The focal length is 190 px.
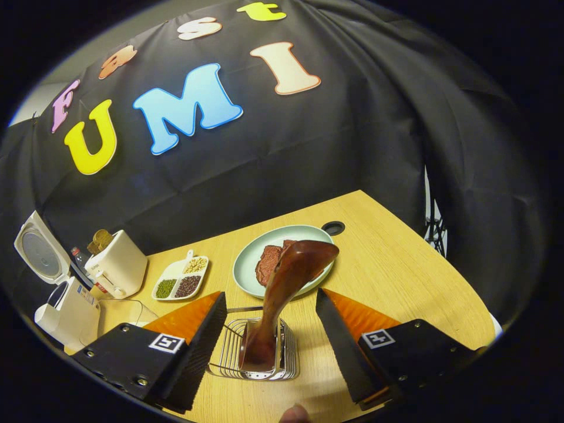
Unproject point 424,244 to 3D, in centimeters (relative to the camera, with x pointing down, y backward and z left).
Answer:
(6.3, -25.8, -25.3)

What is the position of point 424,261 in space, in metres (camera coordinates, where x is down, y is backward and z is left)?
(0.089, -0.229, -0.232)

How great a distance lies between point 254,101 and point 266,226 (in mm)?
434

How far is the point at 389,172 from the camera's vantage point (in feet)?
1.739

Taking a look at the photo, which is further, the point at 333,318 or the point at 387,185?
the point at 387,185

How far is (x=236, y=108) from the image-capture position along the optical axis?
0.499 meters

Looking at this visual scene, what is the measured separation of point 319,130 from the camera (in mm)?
527

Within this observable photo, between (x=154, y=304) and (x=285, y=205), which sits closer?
(x=154, y=304)

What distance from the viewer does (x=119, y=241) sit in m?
0.396

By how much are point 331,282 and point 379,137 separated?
0.505 m

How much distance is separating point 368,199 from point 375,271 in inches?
9.75

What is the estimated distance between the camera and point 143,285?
39.5 cm

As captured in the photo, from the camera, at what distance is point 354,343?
6.8 cm

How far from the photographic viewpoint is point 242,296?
0.973 feet

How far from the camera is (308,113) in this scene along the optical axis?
50.6cm

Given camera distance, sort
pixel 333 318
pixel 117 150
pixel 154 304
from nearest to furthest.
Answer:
pixel 333 318 < pixel 154 304 < pixel 117 150

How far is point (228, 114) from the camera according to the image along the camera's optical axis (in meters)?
0.505

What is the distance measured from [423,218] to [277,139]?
627 millimetres

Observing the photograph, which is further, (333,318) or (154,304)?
(154,304)

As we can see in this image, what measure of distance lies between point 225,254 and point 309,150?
416mm

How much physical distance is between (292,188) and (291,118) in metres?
0.254

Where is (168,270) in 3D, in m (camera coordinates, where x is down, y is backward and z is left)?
(0.181, -0.419, 0.304)

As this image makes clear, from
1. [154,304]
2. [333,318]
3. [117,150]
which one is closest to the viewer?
[333,318]
